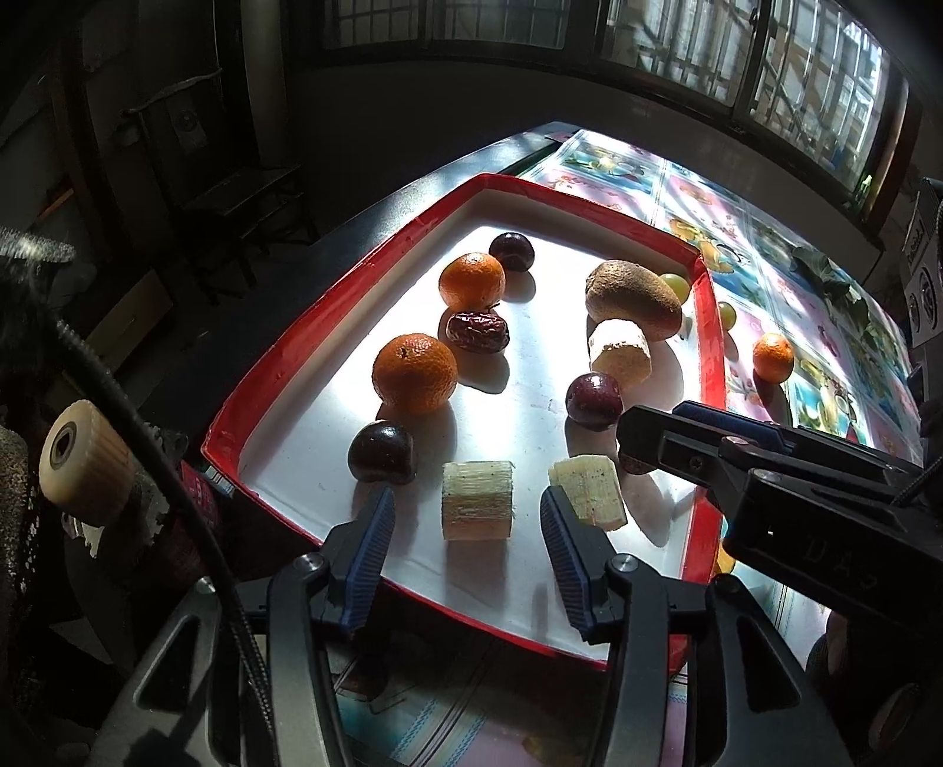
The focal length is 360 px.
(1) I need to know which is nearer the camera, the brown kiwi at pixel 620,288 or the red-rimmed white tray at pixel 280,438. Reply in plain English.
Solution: The red-rimmed white tray is nearer the lens.
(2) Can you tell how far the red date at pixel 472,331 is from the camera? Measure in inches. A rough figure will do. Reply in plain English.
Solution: Around 7 inches.
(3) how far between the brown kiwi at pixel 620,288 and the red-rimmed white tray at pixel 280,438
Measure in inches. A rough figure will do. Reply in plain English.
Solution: Just about 7 inches.
